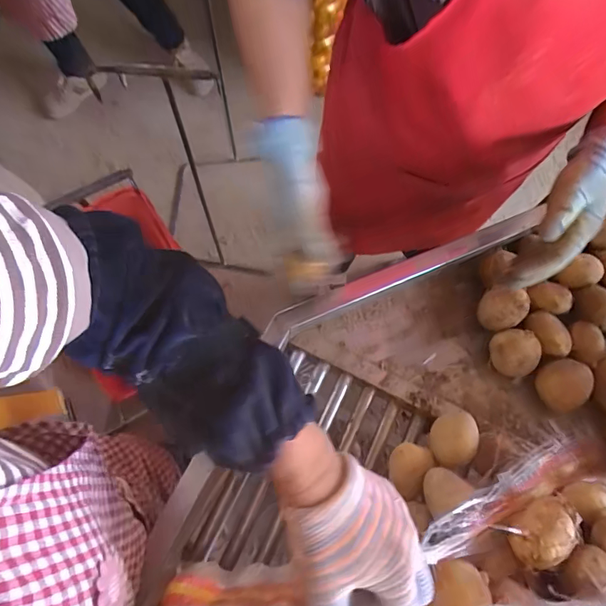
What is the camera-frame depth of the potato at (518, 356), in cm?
55.4
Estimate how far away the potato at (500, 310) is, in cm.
56.1
